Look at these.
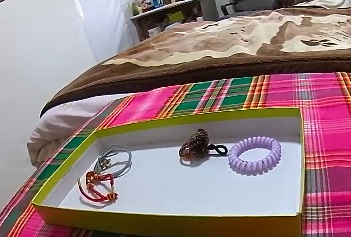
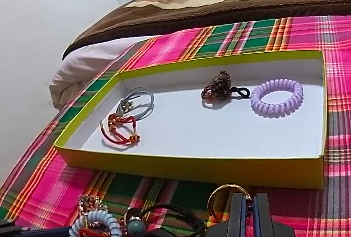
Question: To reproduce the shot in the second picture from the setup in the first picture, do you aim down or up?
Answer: down

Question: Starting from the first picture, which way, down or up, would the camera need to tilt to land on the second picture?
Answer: down

